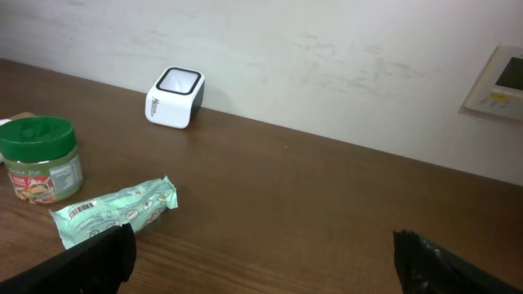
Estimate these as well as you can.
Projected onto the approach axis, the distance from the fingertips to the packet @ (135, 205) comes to 16.2 cm.
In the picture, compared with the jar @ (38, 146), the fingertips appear lower.
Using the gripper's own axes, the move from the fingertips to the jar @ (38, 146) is 23.0 cm left, 4.3 cm down and 17.4 cm forward.
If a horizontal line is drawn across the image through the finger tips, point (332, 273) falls below it.
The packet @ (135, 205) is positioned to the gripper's left.
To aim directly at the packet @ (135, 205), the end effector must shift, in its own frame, down.
